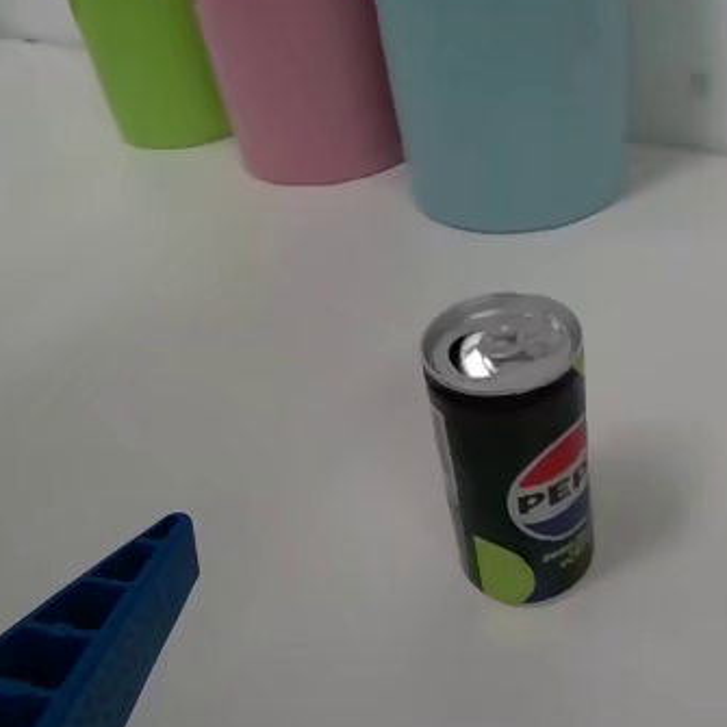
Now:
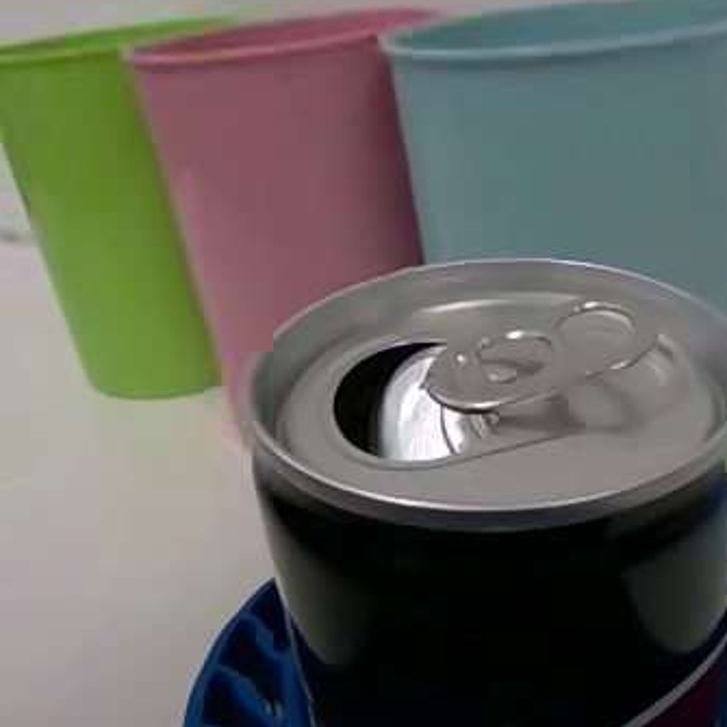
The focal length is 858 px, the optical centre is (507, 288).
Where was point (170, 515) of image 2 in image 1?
[199, 214]
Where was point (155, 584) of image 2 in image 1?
[194, 250]
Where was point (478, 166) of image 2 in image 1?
out of view
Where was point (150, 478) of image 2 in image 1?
[182, 195]
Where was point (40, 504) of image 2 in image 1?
[102, 212]
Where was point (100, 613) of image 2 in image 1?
[159, 264]
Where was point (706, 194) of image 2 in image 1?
out of view
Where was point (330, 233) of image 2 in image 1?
out of view
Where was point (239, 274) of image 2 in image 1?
[243, 32]
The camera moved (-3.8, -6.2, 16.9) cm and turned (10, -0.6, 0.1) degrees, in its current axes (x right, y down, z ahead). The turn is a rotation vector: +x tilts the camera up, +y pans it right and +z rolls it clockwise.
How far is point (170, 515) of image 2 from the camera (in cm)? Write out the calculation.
In image 1: (199, 214)
Lens distortion: small
Without the rotation = (199, 214) rotated by (-10, 0.6, -0.1) degrees = (209, 365)
Parallax in y = 365 - 515 = -150 px
Pixels from centre = 365 - 288 = 77 px
Depth = (focal length × move down - pixels from centre × move ahead) / parallax = (858 × (-6.2) - 77 × 16.9) / (-150) = (-5319.6 - 1301.3) / (-150) = -6620.9 / (-150) = 44.1 cm
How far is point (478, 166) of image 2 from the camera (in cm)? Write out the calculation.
In image 1: out of view, so can't triangulate
Depth by eye ≈ 30.4 cm
